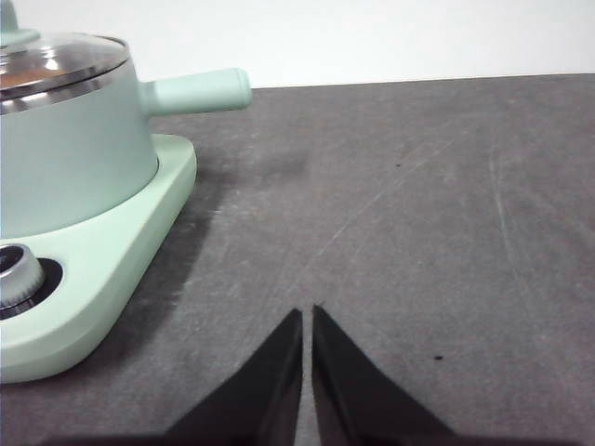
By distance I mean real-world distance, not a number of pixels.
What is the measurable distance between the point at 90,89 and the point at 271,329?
0.19 m

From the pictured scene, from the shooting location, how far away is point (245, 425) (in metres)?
0.07

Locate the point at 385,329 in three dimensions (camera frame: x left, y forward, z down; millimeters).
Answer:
(-51, 264, 68)

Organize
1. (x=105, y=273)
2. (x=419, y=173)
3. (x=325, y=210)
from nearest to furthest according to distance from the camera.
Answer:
1. (x=105, y=273)
2. (x=325, y=210)
3. (x=419, y=173)

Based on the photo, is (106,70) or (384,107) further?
(384,107)

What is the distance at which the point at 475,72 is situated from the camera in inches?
26.16

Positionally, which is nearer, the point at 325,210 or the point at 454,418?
the point at 454,418

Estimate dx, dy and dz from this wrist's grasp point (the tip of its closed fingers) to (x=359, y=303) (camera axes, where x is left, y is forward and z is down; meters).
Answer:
(-0.036, 0.161, 0.026)

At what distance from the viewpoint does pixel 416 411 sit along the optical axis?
2.84 inches

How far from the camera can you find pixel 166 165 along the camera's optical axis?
346mm

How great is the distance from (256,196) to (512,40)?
1.619 ft

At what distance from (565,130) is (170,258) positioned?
0.46 meters

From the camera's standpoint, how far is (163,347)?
0.858 feet

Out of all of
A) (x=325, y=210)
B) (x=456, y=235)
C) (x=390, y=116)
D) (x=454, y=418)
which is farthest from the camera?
(x=390, y=116)

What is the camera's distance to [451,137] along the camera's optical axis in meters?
0.50

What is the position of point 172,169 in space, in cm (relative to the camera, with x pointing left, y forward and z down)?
(10.8, 34.2, -4.3)

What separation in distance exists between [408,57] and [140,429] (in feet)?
2.04

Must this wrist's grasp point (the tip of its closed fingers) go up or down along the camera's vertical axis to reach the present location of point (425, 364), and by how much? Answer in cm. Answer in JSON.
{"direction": "down", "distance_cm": 5.3}

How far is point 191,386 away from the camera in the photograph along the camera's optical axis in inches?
9.36

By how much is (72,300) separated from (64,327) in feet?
0.05

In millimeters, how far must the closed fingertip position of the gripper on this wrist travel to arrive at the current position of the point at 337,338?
24

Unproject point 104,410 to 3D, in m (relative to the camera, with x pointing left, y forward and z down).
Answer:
(0.108, 0.228, 0.102)

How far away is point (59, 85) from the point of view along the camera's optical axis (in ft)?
0.81

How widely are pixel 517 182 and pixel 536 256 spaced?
113 millimetres

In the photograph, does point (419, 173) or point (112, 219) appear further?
point (419, 173)

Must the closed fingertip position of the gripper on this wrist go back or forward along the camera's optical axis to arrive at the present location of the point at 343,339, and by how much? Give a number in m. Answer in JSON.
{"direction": "back", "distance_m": 0.023}

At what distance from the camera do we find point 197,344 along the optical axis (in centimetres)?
26.2
